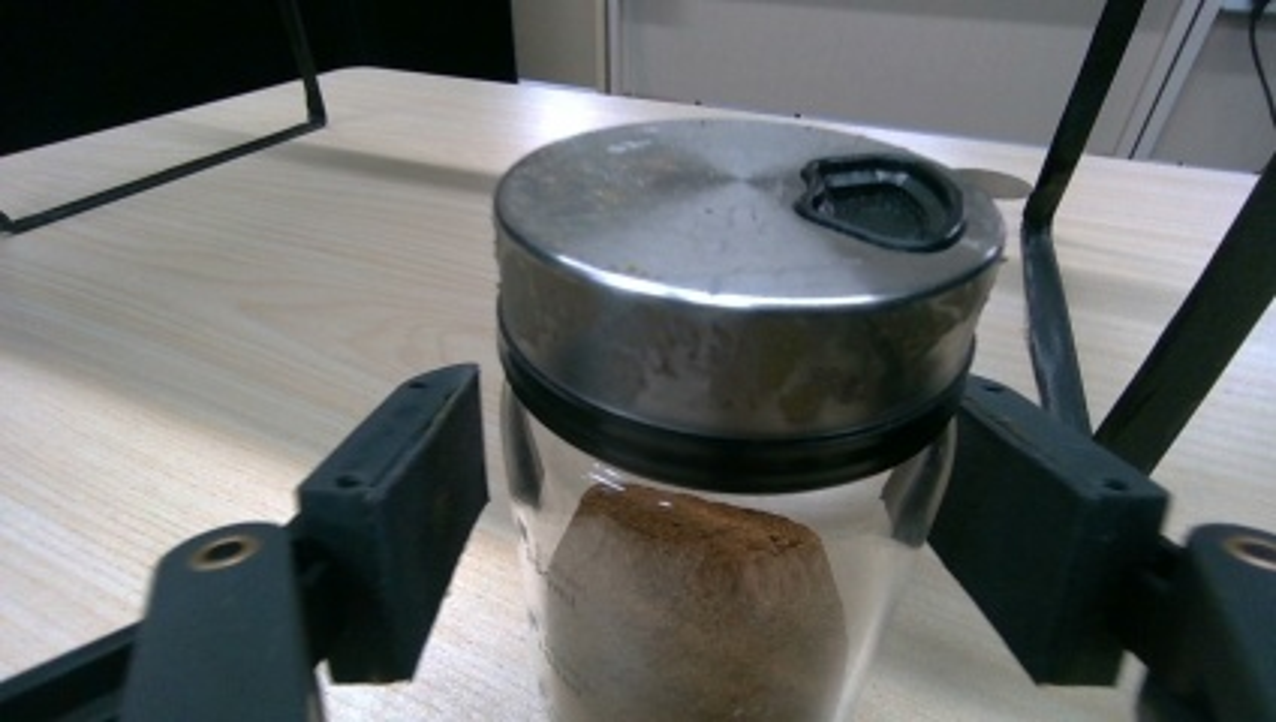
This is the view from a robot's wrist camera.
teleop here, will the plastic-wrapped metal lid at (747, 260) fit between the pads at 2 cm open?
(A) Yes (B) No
(B)
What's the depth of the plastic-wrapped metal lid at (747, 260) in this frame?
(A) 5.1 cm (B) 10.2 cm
(A)
